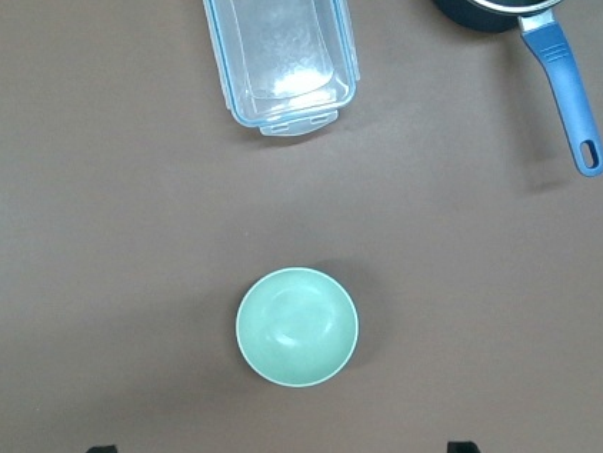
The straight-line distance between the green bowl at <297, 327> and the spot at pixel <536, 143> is 348mm.
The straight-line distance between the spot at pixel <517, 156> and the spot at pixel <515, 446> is 352mm.
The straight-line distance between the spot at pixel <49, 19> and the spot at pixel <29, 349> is 381mm.
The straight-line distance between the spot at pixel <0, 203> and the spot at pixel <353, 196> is 408mm.
